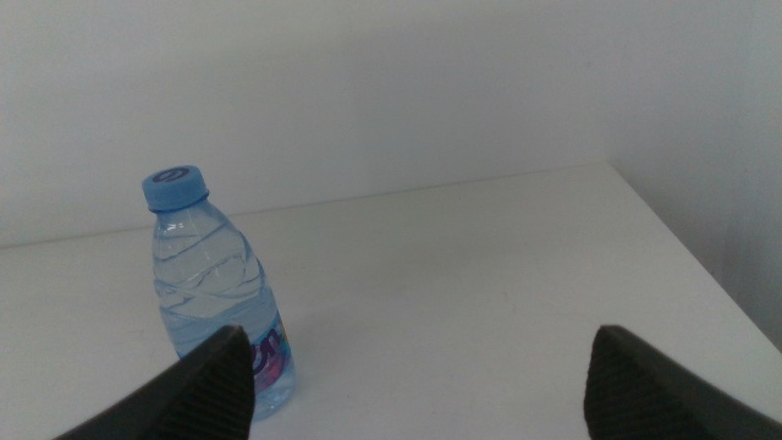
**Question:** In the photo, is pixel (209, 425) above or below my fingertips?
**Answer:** Below.

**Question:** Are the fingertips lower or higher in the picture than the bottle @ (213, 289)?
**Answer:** Lower.

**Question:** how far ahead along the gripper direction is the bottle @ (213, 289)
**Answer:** Approximately 18.0 centimetres.

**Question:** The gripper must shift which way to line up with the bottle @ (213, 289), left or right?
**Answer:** Left.

